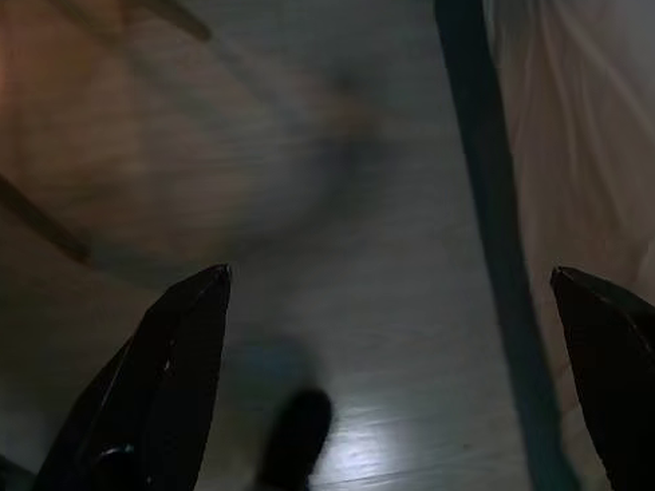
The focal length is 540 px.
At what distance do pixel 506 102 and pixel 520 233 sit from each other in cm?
12.8

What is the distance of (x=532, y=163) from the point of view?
465 millimetres

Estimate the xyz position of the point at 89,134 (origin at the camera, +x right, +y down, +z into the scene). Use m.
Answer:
(-0.344, -0.161, 0.787)

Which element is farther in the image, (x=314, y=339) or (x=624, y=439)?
(x=314, y=339)

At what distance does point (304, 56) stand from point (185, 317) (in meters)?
0.759

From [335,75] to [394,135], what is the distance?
12.6 cm

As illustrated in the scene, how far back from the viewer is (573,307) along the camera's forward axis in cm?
10.1

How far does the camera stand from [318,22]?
791 millimetres

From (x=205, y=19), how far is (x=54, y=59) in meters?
0.227

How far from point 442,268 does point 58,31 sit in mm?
650

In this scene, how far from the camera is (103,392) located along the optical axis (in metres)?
0.073

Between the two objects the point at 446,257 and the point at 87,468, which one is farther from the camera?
the point at 446,257

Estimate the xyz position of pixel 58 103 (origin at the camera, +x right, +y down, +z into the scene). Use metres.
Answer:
(-0.390, -0.206, 0.789)

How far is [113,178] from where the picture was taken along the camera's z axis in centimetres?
78.3

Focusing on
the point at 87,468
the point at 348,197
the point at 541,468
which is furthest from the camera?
the point at 348,197

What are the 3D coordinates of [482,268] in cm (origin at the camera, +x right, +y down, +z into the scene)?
(20.2, 2.9, 70.2)

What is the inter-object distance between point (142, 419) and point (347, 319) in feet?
2.083

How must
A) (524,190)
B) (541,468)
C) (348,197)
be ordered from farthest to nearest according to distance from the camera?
(348,197) → (541,468) → (524,190)

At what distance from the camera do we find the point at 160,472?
0.075 metres

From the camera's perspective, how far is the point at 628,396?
8.2cm

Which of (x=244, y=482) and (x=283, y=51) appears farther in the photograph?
(x=283, y=51)

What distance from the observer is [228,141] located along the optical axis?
781 mm

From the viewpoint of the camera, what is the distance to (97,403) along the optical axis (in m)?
0.072
